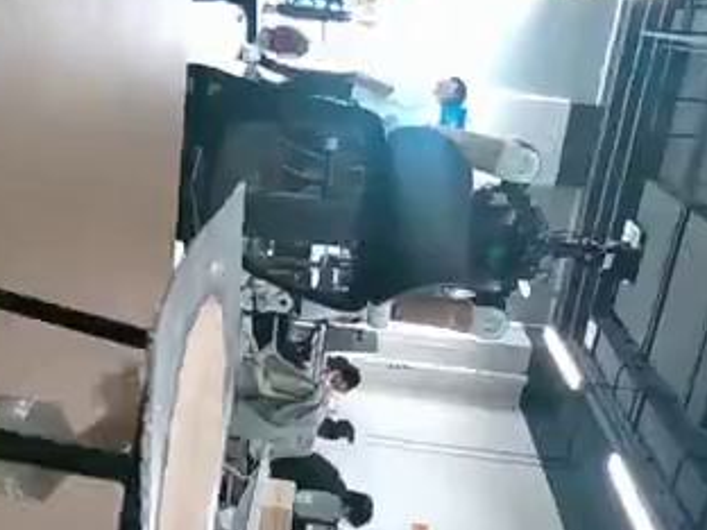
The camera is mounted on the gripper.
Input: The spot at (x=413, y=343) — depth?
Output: 21.5 feet
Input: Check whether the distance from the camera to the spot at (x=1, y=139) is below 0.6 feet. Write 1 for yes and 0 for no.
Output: 0
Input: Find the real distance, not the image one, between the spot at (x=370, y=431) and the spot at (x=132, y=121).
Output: 18.9 feet
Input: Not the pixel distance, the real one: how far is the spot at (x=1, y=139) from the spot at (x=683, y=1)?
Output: 20.6 feet
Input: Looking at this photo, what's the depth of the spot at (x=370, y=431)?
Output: 20.4 feet
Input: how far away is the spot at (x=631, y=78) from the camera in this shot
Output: 20.0 feet
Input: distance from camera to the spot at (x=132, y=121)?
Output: 2.0 feet
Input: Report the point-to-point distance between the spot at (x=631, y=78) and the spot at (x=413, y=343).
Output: 7.4 feet
